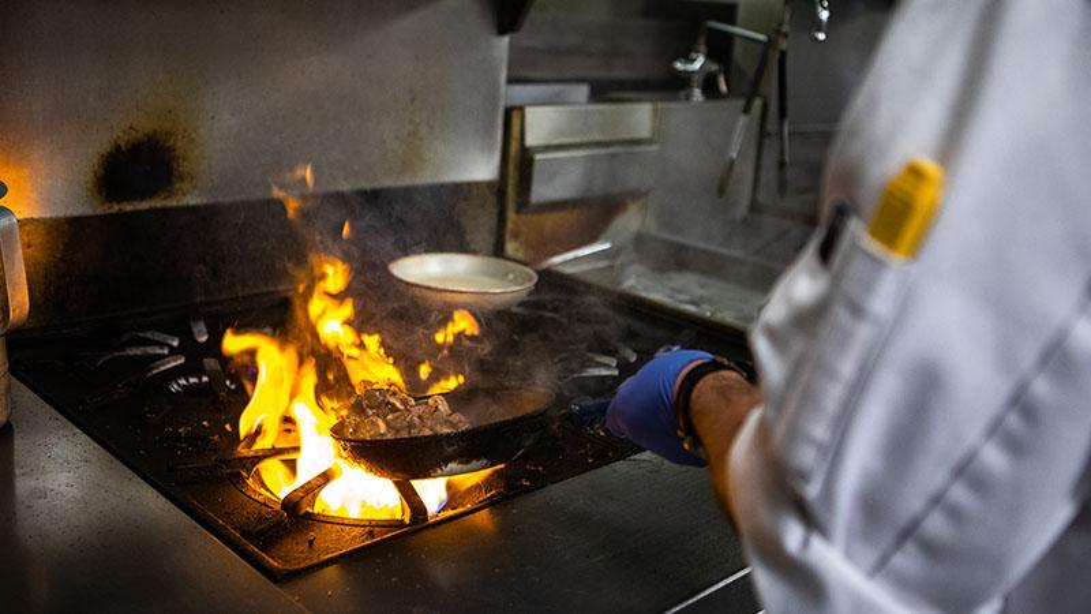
What's farther from the viewpoint: the stainless steel pan seen at (x=475, y=279) or the frying pan seen at (x=464, y=445)? Answer: stainless steel pan
